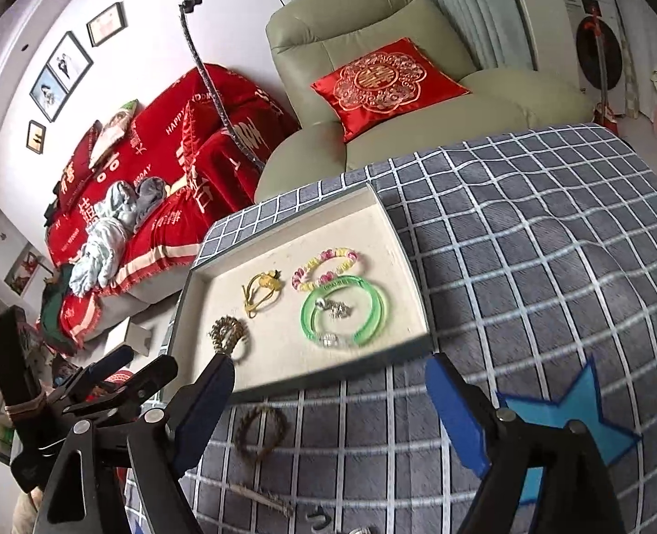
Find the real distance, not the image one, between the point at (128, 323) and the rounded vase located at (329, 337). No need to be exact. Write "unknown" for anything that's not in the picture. unknown
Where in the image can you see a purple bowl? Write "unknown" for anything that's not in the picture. unknown
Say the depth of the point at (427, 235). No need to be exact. I'd estimate 11 inches.
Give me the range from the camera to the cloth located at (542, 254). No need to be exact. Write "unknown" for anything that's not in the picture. Its depth is about 8 inches.
